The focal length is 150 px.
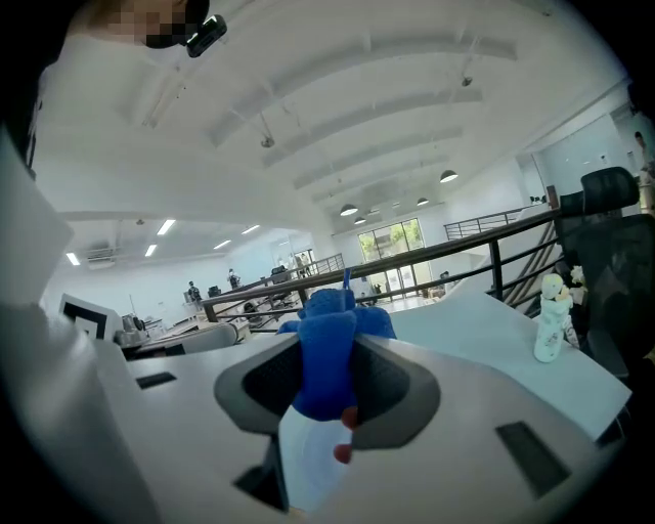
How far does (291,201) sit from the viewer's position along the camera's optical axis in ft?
15.87

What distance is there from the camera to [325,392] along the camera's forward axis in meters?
0.08

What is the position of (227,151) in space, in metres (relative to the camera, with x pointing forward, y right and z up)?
(2.521, -2.081, 2.151)

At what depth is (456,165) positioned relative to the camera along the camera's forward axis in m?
4.11

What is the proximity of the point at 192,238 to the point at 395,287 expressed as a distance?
903.4 cm

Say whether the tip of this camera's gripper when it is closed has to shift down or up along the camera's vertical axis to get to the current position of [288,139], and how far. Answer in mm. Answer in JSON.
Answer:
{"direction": "up", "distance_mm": 2648}

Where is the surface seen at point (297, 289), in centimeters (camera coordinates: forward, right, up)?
(116.5, -23.1, -27.2)

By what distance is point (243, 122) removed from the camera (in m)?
1.88

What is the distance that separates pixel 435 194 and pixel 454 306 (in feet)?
23.55

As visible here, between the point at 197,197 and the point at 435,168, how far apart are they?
288.99 inches

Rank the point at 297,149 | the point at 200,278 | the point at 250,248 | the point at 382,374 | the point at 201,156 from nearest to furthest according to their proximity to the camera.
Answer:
the point at 382,374, the point at 201,156, the point at 297,149, the point at 200,278, the point at 250,248

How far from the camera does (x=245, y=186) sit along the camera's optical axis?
3.05 m

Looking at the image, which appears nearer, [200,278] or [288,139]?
[288,139]

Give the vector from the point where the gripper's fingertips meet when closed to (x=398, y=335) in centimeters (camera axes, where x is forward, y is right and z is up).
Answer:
(45.6, 30.8, -28.6)

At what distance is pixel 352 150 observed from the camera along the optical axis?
3830mm

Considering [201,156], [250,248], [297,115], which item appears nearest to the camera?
[201,156]

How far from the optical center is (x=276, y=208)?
4100 mm

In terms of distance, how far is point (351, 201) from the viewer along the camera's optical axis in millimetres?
6519

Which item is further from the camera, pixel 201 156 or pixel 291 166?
pixel 291 166

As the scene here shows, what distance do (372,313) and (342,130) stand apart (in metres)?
4.03

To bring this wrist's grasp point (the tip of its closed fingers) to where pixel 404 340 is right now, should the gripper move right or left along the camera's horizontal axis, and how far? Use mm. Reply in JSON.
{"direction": "right", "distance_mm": 313}

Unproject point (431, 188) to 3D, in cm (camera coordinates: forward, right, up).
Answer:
(561.8, 456.5, 286.2)

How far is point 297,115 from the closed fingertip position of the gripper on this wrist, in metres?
3.63

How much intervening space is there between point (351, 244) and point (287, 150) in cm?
509.0

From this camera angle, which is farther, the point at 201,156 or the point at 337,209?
the point at 337,209

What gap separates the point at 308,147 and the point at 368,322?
429.9 centimetres

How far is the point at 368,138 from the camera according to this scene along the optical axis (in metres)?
3.42
